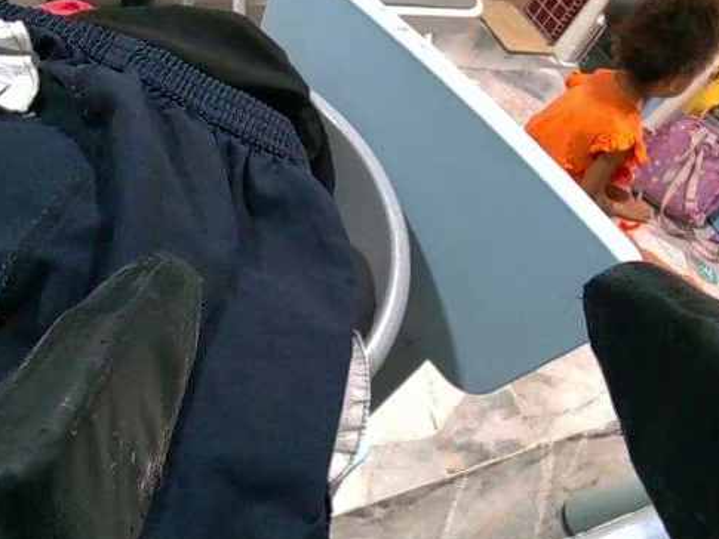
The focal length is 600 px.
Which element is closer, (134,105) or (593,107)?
(134,105)

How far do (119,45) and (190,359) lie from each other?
0.301 metres

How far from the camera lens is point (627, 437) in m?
0.092

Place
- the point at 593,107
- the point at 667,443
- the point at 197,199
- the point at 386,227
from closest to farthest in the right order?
the point at 667,443 → the point at 197,199 → the point at 386,227 → the point at 593,107

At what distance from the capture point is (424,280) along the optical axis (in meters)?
0.480

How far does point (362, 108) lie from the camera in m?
0.468

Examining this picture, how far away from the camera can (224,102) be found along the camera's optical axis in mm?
362

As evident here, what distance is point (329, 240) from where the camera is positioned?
343mm

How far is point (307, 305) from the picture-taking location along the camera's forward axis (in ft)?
0.984

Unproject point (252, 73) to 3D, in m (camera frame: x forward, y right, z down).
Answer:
(0.394, -0.071, -0.131)

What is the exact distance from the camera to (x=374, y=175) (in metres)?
0.414

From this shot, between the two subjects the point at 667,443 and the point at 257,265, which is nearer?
the point at 667,443

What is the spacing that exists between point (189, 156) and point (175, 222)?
55 mm

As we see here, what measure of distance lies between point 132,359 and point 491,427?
1034 millimetres

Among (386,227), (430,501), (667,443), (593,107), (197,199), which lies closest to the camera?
(667,443)

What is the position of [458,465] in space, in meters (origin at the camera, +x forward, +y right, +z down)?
(0.989, 0.159, 0.317)

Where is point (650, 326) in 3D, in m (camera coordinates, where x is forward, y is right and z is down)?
(0.083, 0.040, 0.008)

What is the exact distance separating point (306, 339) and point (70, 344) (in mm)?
219

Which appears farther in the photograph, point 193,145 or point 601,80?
point 601,80

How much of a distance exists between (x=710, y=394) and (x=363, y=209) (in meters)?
0.350

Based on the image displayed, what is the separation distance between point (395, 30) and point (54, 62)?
0.767 feet

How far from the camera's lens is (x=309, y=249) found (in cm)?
33.1

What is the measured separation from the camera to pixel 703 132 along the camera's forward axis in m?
1.494
